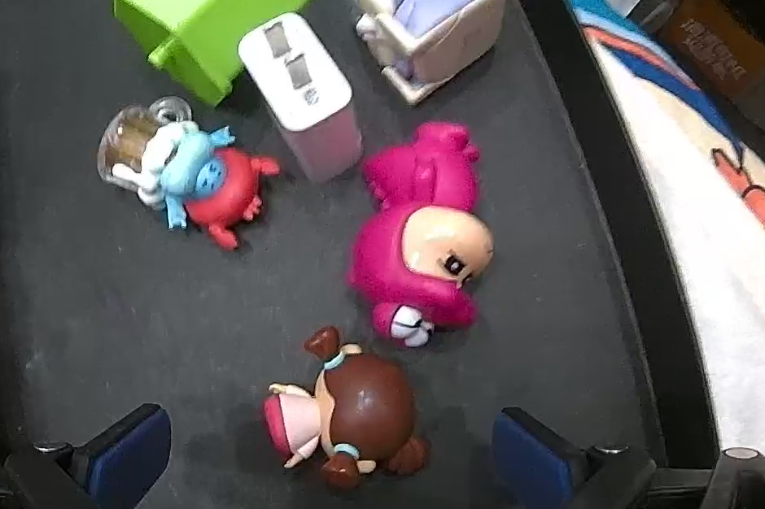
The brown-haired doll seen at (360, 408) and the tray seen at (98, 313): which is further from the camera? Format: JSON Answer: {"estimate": "tray"}
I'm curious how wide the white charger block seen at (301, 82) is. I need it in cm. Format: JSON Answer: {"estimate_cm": 2.3}
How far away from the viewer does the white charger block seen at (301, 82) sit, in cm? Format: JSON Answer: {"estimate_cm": 16.5}
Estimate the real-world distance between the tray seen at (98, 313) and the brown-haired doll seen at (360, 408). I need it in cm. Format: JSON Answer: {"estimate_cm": 10.3}
